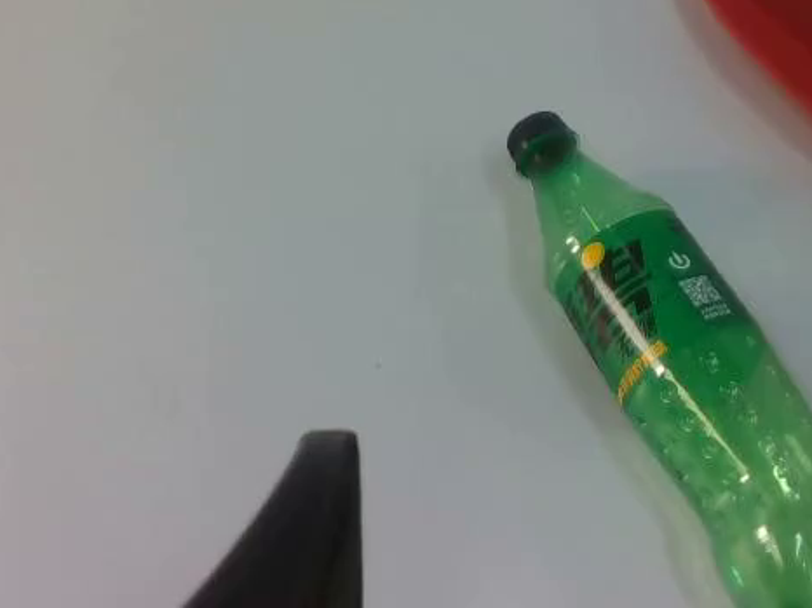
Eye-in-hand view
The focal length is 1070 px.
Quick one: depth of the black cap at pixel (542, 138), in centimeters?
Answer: It's about 48.0 centimeters away.
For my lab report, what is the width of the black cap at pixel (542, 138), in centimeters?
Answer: Close to 2.8 centimeters.
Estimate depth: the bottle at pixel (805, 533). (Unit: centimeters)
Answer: About 36.0 centimeters from the camera.
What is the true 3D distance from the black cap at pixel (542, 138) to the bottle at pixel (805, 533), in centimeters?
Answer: Best guess: 19.8 centimeters.
